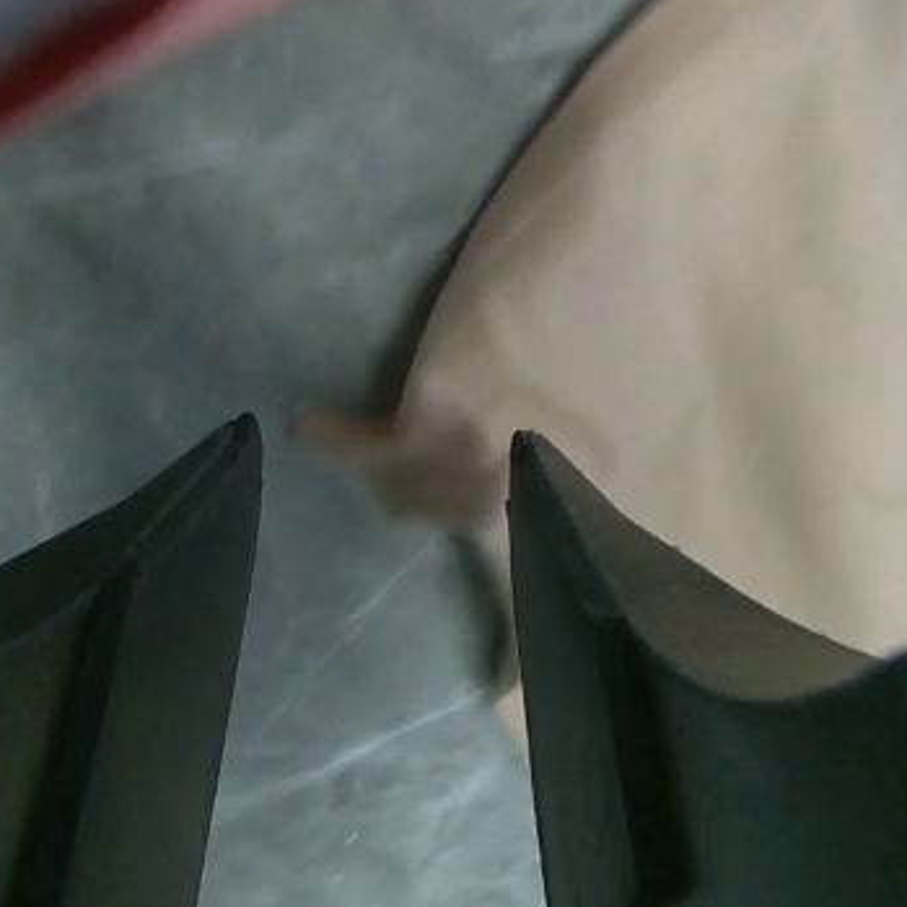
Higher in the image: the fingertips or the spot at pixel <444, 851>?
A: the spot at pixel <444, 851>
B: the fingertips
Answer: B
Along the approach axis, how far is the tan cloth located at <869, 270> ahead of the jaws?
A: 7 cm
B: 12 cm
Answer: A
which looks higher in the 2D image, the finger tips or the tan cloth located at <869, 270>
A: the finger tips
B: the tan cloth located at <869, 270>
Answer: B
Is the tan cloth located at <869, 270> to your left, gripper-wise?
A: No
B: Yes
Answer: A
